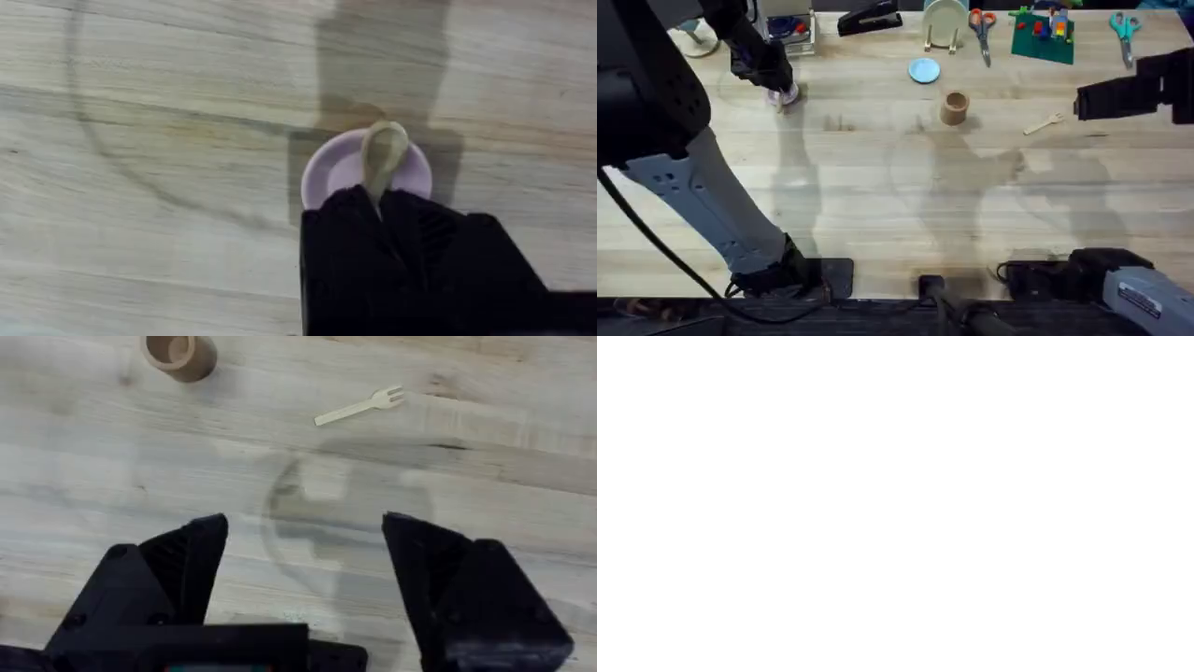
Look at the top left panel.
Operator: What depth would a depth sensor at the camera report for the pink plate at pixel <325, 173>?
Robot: 210 millimetres
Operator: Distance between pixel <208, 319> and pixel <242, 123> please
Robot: 167 millimetres
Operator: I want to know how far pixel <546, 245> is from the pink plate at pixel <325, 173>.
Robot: 165 millimetres
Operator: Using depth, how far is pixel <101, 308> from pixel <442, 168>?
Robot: 275 millimetres
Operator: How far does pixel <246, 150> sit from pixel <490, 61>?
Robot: 147 millimetres
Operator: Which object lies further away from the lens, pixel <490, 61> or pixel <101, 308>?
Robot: pixel <101, 308>
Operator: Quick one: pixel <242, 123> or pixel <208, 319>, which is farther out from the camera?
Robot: pixel <208, 319>
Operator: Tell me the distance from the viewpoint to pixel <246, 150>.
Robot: 211 millimetres
